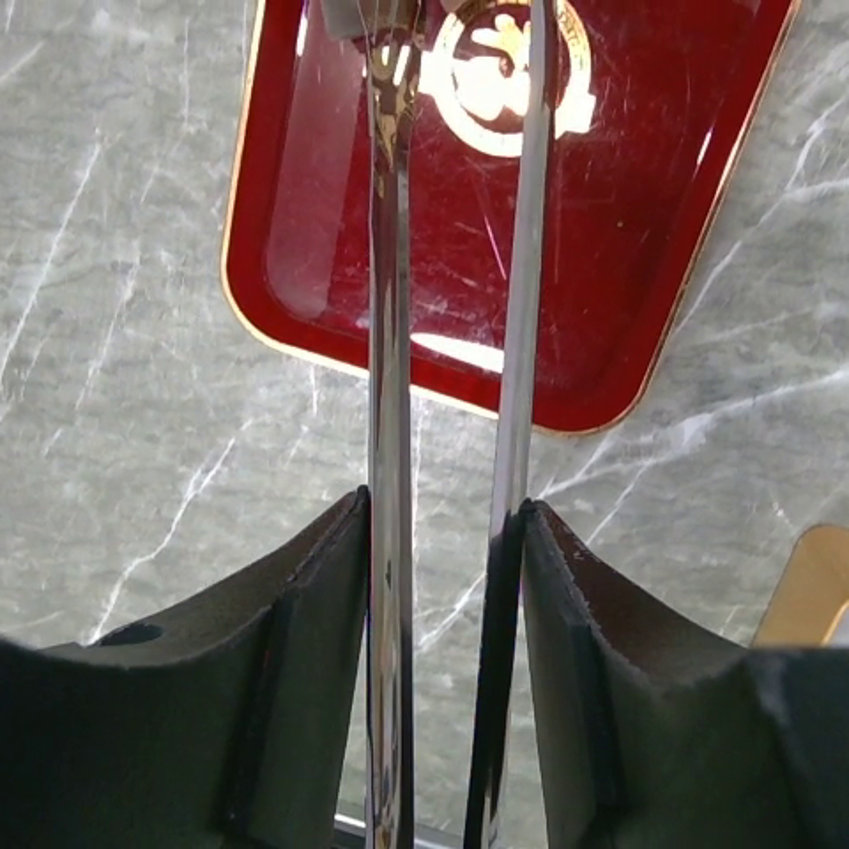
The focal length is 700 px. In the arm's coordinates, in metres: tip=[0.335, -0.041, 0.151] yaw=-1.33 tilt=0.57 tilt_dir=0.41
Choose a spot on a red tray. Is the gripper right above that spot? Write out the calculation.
Red tray: pixel (664, 78)
Going straight down, the gripper lands at: (501, 366)
Gap right in the picture: about 0.055 m
Gap up in the picture: about 0.105 m
Picture right, in the arm's axes = (cos(yaw), sin(yaw)) = (cos(-1.33), sin(-1.33)) = (0.238, -0.971)
Picture up, in the arm's axes = (-sin(yaw), cos(yaw)) = (0.971, 0.238)
Move = gap right * picture right + gap up * picture up = 0.055 * (0.238, -0.971) + 0.105 * (0.971, 0.238) = (0.115, -0.028) m
New position = tip + move = (0.335, -0.041) + (0.115, -0.028) = (0.450, -0.069) m
Length of the move = sqrt(0.115^2 + (-0.028)^2) = 0.118 m
Lined up (within 0.02 m)? 0.118 >= 0.02, so no
